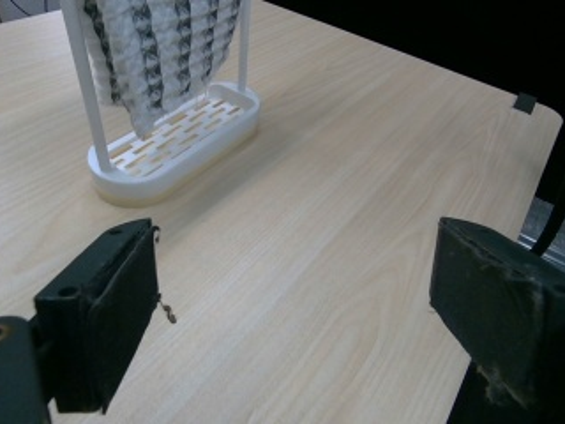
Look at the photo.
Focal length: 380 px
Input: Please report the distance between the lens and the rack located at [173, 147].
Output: about 12.1 inches
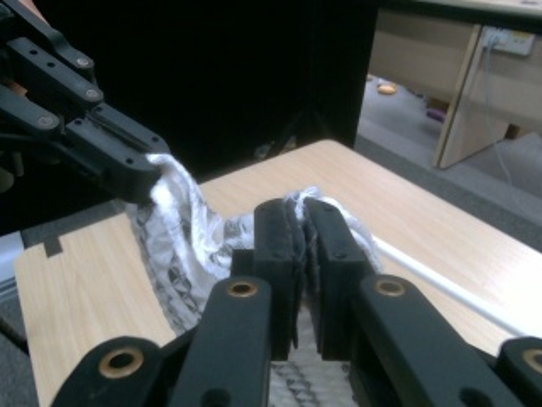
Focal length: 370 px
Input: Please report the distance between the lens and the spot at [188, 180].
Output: about 6.1 inches
